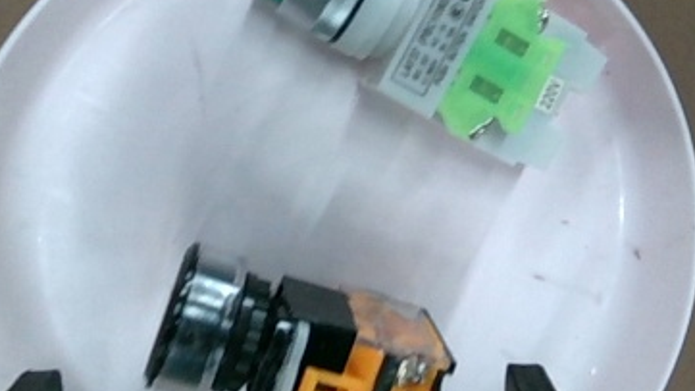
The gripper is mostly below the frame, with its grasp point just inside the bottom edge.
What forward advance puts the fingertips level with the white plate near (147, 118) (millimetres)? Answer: 26
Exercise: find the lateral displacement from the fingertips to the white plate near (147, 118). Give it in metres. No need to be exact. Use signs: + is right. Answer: -0.04
